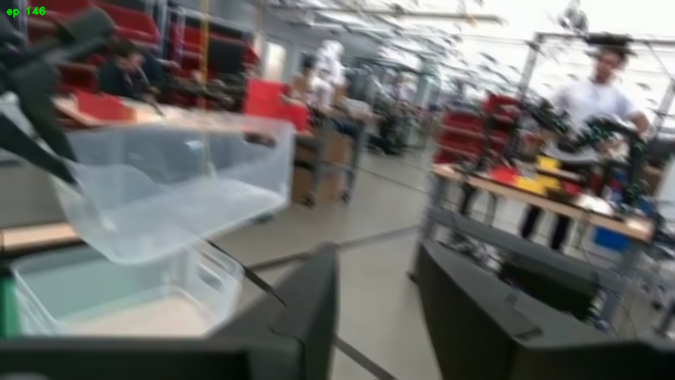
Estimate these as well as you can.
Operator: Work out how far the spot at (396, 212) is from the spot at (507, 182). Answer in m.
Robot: 1.73m
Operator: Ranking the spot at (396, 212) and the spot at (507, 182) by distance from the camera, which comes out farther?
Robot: The spot at (396, 212)
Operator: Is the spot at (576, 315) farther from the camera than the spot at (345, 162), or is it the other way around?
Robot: The spot at (345, 162)
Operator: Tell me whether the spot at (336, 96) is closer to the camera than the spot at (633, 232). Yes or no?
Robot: No
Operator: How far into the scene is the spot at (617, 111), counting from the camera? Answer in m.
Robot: 2.57m
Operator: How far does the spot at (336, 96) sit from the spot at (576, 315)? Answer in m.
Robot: 2.50m
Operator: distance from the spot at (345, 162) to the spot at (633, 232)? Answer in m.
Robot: 2.50m
